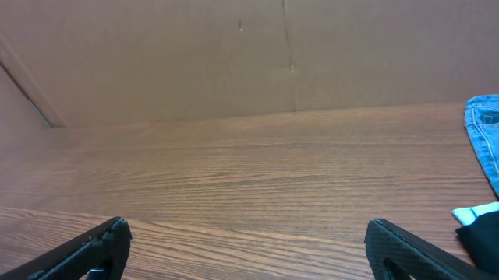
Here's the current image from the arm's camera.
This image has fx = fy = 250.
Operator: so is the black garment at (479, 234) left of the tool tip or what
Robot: No
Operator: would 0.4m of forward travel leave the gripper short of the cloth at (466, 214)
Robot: No
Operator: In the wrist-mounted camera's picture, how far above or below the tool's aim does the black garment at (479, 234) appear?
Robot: Estimate: 0.111m down.
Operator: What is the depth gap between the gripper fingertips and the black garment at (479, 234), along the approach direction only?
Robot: About 0.109m.
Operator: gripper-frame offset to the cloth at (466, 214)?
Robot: Go 0.243m to the right, 0.121m down and 0.148m forward.
